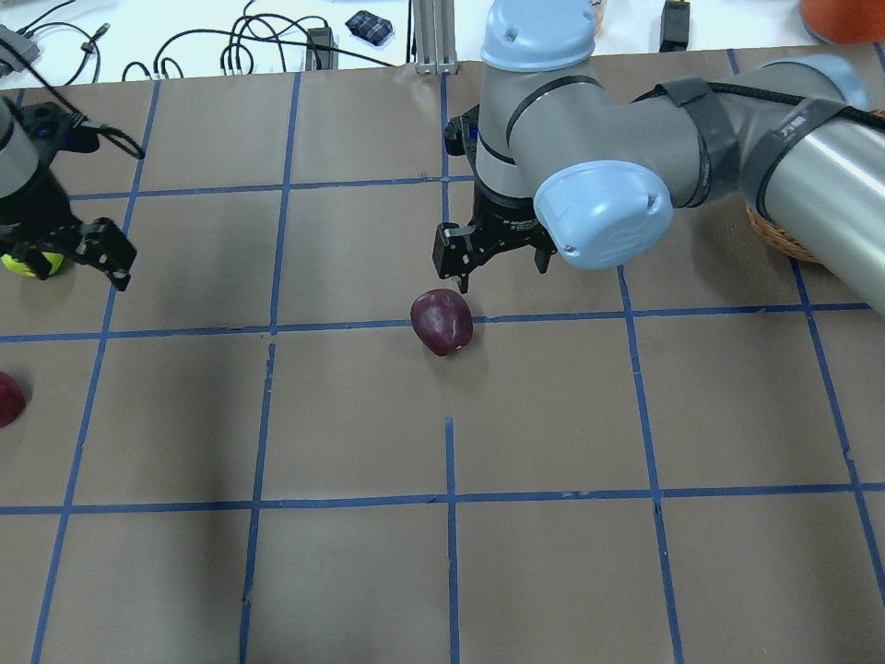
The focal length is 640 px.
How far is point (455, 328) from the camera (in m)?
0.81
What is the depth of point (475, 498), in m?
0.78
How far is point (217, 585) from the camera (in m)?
0.76
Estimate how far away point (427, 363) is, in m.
0.86
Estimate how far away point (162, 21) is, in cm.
128.4
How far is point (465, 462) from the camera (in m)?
0.80
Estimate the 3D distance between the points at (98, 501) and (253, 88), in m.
0.69
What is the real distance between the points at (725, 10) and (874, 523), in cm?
94.2
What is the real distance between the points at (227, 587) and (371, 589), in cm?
17.2
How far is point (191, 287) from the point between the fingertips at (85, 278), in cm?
22.9
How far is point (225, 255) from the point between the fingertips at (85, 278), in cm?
25.6
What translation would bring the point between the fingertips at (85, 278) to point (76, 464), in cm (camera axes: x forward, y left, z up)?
12.1, 7.6, -23.0
